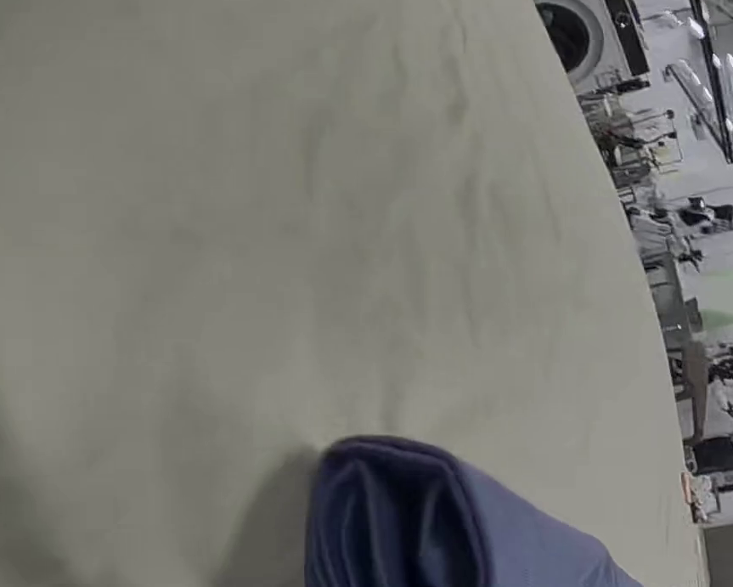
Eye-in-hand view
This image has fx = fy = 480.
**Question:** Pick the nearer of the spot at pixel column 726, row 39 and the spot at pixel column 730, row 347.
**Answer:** The spot at pixel column 730, row 347

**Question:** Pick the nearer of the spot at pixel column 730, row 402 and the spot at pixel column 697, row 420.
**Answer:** The spot at pixel column 697, row 420

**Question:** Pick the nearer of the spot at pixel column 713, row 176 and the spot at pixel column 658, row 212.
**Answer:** The spot at pixel column 658, row 212

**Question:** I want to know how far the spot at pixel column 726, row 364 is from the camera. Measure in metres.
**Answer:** 3.66 meters

